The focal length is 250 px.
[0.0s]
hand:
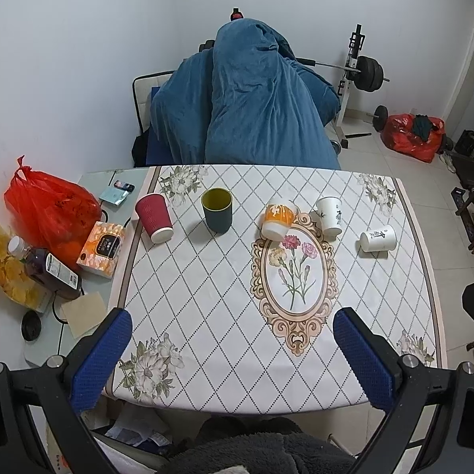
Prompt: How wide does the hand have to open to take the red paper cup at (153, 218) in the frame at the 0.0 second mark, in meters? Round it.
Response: Approx. 0.07 m

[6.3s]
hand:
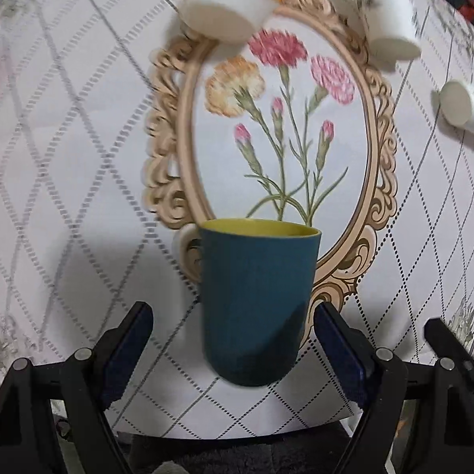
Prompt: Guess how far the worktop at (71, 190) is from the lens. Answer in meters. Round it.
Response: Approx. 0.17 m

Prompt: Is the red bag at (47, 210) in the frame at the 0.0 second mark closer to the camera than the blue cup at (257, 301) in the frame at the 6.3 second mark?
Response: No

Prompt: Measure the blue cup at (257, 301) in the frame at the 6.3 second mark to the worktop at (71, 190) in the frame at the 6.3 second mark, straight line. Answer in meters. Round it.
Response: Approx. 0.17 m

